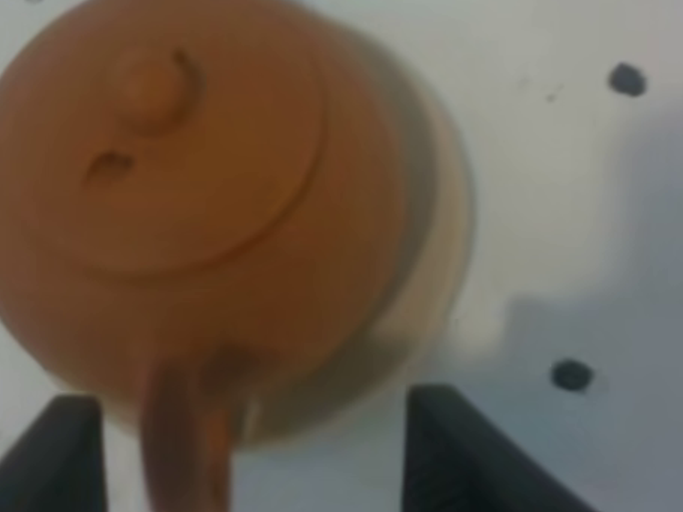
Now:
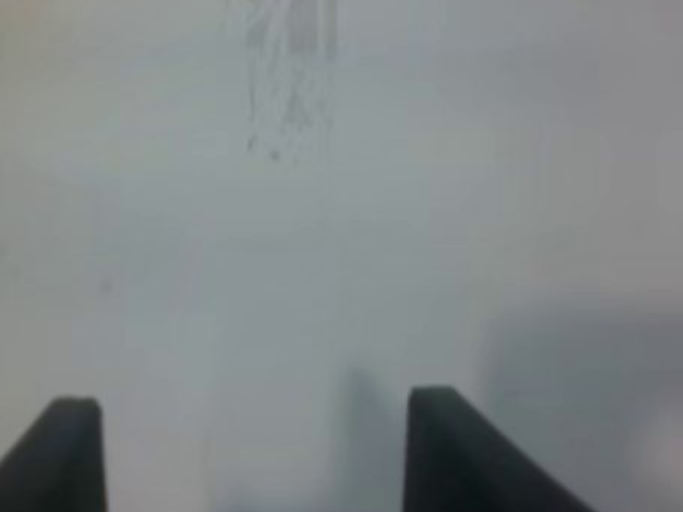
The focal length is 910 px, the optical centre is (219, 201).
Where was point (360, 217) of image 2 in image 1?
out of view
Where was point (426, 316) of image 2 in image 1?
out of view
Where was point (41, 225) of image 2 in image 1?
out of view
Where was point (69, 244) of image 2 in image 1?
out of view
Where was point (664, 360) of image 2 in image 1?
out of view
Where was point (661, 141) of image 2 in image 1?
out of view
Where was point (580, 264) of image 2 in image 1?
out of view
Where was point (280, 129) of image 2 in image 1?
out of view
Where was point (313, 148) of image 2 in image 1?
out of view
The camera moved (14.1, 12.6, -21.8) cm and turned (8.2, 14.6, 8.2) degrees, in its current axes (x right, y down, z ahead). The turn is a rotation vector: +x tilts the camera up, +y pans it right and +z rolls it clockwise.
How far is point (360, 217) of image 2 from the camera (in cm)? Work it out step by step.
In image 1: out of view, so can't triangulate
Depth by eye ≈ 38.5 cm
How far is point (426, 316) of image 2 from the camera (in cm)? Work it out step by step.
In image 1: out of view, so can't triangulate
Depth by eye ≈ 36.5 cm
